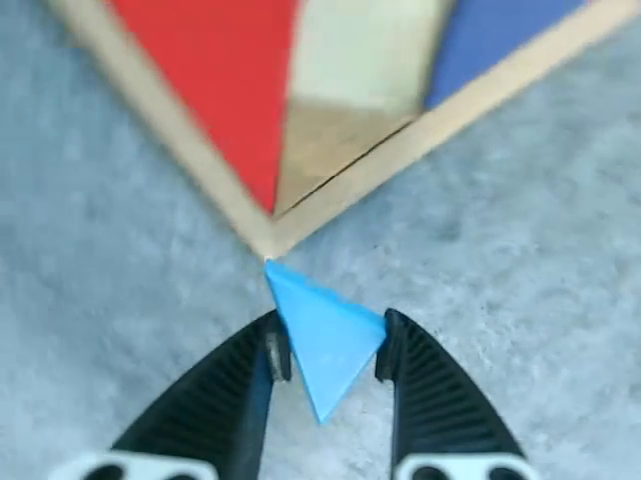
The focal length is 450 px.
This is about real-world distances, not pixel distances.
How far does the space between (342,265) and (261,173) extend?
0.137 feet

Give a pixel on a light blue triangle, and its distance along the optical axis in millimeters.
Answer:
(326, 345), 116 millimeters

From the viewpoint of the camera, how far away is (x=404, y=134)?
0.414 ft

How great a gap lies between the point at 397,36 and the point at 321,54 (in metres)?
0.021

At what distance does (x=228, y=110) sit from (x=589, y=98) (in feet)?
0.339

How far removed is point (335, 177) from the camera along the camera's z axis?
0.130 m

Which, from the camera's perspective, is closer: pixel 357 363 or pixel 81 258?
pixel 357 363

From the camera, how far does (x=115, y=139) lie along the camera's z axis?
0.439 feet

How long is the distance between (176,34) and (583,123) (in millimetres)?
117

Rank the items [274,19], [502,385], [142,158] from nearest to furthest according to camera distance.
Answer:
[274,19] → [142,158] → [502,385]

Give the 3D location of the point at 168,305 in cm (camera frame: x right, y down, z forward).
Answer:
(-5.5, 2.2, 15.4)

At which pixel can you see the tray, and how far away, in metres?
[451,119], 0.125 metres

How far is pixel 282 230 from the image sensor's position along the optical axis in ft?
0.445

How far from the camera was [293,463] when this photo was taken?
0.586 ft

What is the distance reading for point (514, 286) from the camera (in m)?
0.153

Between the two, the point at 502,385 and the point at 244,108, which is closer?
the point at 244,108

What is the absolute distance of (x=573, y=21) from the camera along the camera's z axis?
117mm

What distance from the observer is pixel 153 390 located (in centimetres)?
16.5

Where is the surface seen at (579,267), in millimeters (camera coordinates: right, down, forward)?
(82, 9, 150)
